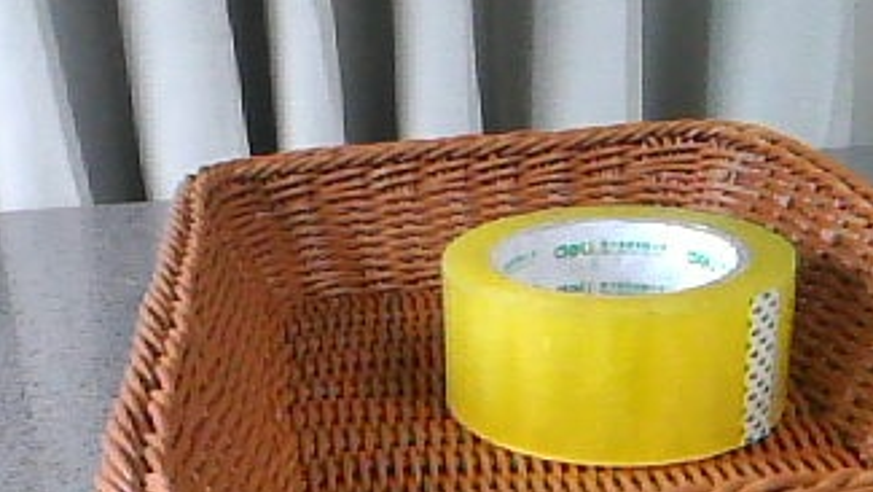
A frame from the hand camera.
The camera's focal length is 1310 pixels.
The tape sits 37.9 cm from the camera.
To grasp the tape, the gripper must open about 10.8 cm.
